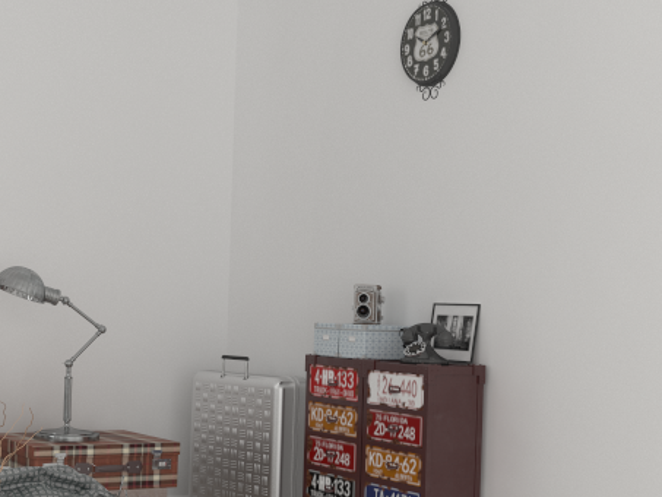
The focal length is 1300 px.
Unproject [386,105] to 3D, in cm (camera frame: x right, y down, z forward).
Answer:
(22, -57, 532)

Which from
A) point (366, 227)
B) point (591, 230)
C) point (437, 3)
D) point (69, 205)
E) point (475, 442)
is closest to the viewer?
point (591, 230)

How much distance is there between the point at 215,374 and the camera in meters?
5.71

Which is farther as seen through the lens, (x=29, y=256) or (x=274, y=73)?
(x=274, y=73)

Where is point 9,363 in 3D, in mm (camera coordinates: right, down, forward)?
(-1408, 501, 5565)

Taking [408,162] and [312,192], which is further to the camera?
[312,192]

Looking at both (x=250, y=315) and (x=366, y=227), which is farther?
(x=250, y=315)

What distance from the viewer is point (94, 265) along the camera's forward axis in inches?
229

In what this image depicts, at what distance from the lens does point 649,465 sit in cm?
415

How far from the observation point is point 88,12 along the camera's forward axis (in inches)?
230

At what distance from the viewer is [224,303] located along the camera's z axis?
20.4ft

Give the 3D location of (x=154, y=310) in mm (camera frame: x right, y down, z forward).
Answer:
(-824, 289, 5992)

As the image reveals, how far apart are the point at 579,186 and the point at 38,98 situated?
2486 millimetres

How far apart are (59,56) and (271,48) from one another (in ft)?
3.22

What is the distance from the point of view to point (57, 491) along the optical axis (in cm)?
363

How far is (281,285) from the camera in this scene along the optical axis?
5868mm

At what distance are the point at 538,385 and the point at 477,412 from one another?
0.28 meters

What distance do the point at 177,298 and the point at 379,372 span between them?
1562 millimetres

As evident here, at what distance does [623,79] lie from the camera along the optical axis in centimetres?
433

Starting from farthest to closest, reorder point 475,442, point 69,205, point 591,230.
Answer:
point 69,205
point 475,442
point 591,230

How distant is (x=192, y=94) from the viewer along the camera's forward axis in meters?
6.14

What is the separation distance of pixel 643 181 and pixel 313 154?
1.83 m

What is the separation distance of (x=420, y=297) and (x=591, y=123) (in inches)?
40.5
